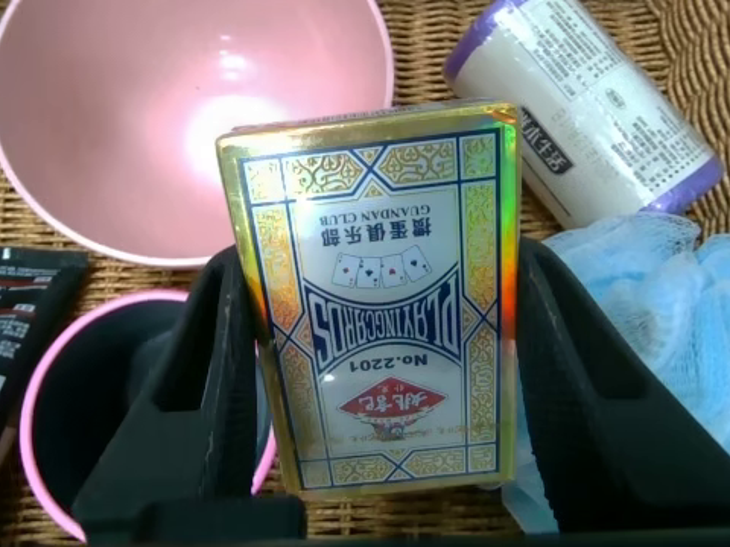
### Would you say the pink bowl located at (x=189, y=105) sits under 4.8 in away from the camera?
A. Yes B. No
B

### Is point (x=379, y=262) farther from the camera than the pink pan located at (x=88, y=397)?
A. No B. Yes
A

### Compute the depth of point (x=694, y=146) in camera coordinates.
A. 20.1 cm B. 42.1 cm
A

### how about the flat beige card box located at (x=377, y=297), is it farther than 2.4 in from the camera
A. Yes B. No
A

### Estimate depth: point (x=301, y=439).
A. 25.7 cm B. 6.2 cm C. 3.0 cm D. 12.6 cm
D

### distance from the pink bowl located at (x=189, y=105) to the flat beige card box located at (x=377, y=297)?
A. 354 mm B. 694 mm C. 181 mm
C

